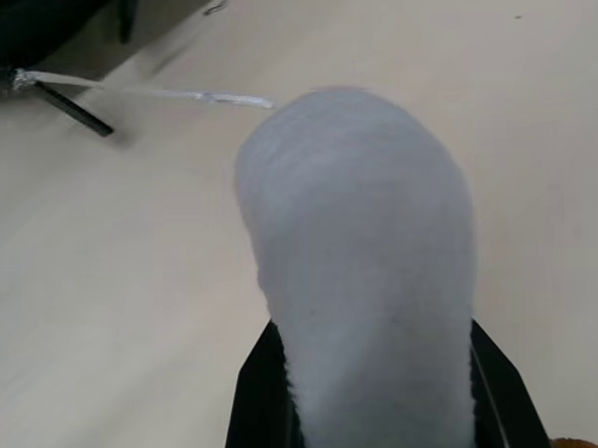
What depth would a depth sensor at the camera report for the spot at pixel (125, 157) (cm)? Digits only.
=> 16.1
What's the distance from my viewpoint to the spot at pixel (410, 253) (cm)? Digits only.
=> 6.4
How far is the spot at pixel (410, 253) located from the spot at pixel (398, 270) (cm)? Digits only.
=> 0.3
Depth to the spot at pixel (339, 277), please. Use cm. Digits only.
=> 6.3
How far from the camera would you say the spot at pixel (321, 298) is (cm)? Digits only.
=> 6.3
